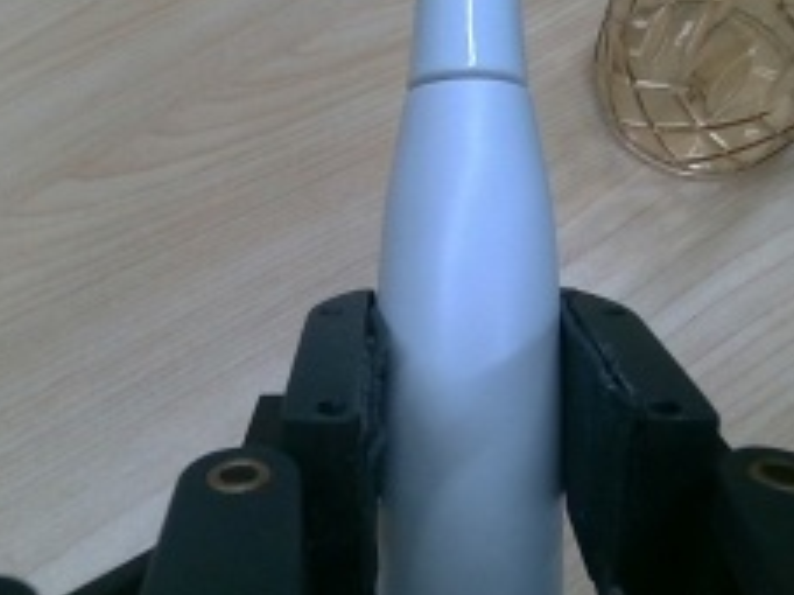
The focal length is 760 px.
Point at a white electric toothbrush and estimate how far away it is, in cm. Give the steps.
Position in the image: (466, 278)
Edges: (383, 311), (557, 311)
Apparent span = 557 - 383 = 174 px
Real span ≈ 2.2 cm
Depth = focal length · real span / apparent span = 760 · 2.2 / 174 = 9.6 cm
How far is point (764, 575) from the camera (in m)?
0.06
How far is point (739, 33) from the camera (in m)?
0.18
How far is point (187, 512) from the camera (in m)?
0.07
